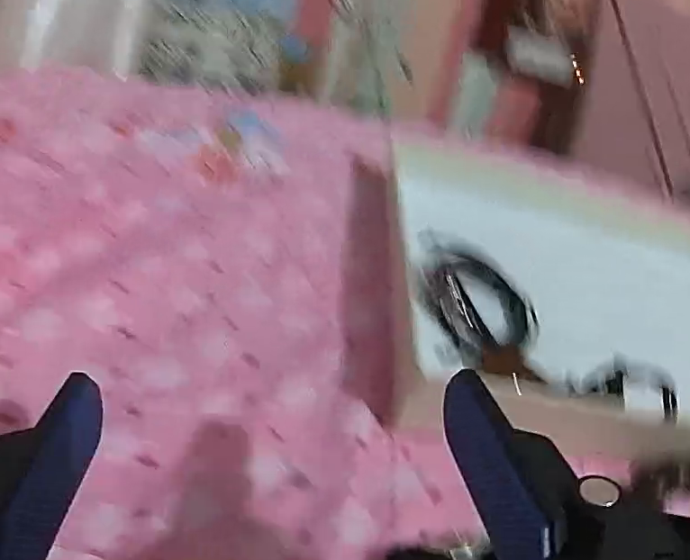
How far is the surface at (17, 504) from me, looking through this camera?
Options: 2.6 in | 1.8 in | 1.2 in | 4.0 in
2.6 in
Which is the far one, the surface at (108, 370) or the surface at (131, 300)?
Options: the surface at (131, 300) | the surface at (108, 370)
the surface at (131, 300)
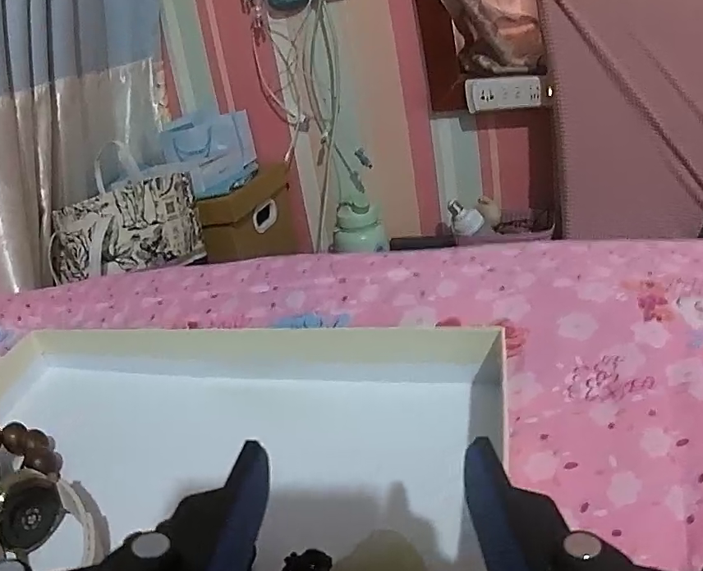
How far is the surface at (388, 273) from me, looking through this camera?
Options: 56.4 in | 35.7 in | 14.2 in | 22.5 in
14.2 in
Which is the far one, the surface at (682, 85) or the surface at (226, 557)?
Options: the surface at (682, 85) | the surface at (226, 557)
the surface at (682, 85)
